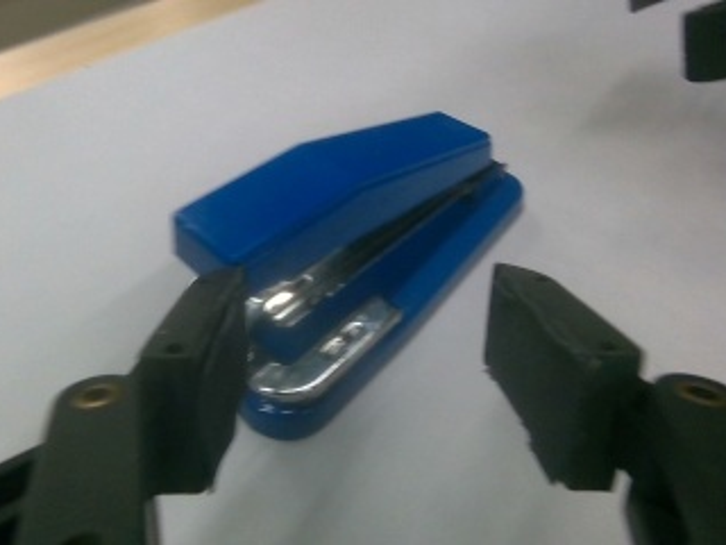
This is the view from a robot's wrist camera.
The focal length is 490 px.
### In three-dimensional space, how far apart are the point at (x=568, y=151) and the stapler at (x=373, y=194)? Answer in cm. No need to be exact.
14 cm.

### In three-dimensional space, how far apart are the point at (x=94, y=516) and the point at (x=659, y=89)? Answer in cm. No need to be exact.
31 cm.

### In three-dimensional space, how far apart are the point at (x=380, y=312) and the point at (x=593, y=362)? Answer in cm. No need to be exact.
8 cm.

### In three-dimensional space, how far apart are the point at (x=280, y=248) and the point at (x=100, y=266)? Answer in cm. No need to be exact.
10 cm.

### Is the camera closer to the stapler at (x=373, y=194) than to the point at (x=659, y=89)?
Yes.

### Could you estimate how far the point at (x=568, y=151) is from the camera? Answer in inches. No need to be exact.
9 in.

